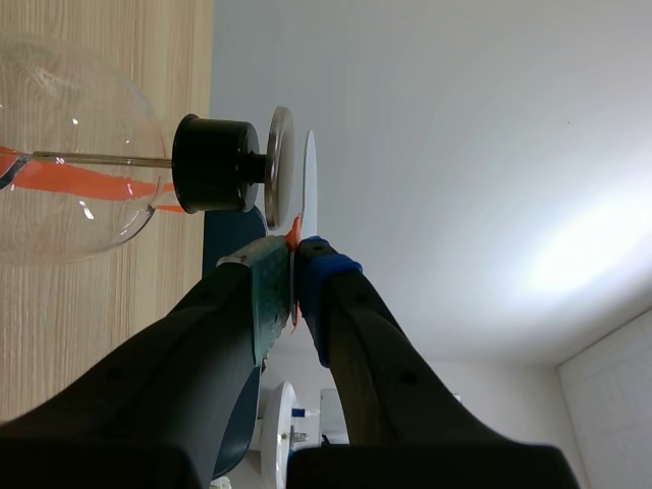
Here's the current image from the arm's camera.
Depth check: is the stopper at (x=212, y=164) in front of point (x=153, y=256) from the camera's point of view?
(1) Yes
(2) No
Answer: (1) Yes
